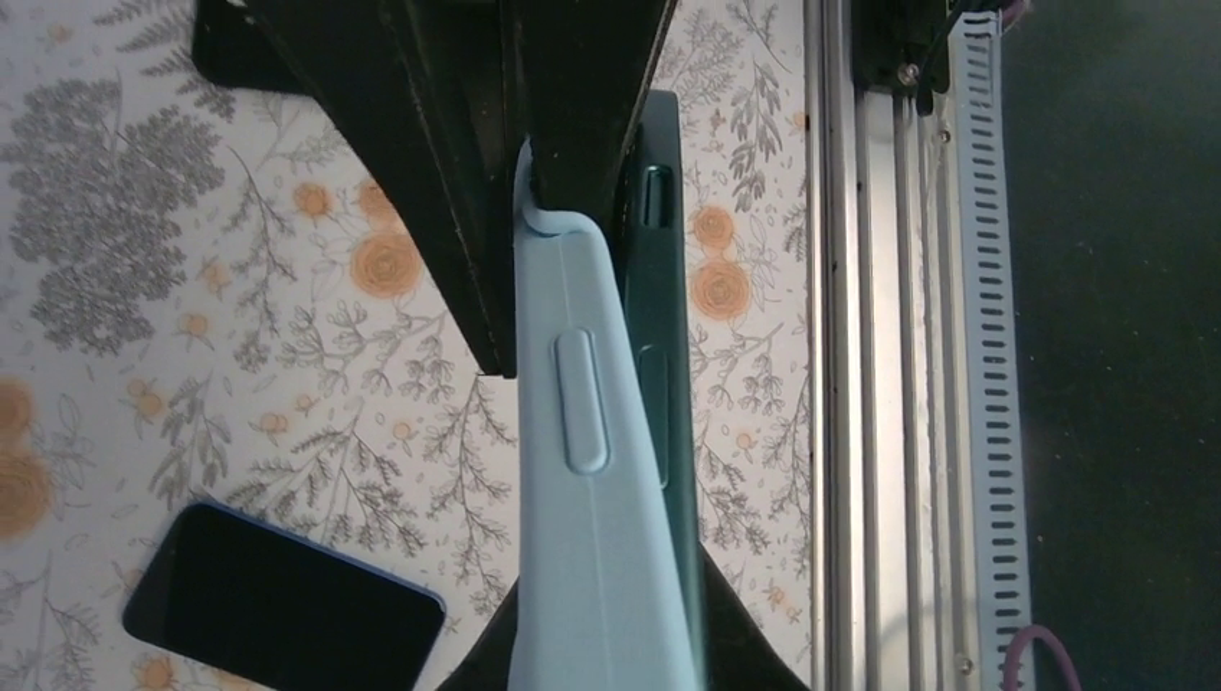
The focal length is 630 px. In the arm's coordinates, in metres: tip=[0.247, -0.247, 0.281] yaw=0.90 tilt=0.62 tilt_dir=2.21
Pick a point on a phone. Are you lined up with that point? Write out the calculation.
Phone: pixel (257, 603)
Where the gripper would land if lowered vertically: (541, 478)
Gap right in the picture ≈ -0.146 m
Gap up in the picture ≈ -0.061 m
Picture right, in the arm's axes = (cos(yaw), sin(yaw)) = (cos(0.90), sin(0.90)) = (0.622, 0.783)
Picture up, in the arm's axes = (-sin(yaw), cos(yaw)) = (-0.783, 0.622)
Move = gap right × picture right + gap up × picture up = -0.146 × (0.622, 0.783) + (-0.061) × (-0.783, 0.622) = (-0.043, -0.152) m
Goal = tip + move = (0.247, -0.247) + (-0.043, -0.152) = (0.204, -0.399) m
Distance to move = √((-0.043)² + (-0.152)²) = 0.158 m
Lined up (within 0.02 m)? 0.158 ≥ 0.02, so no
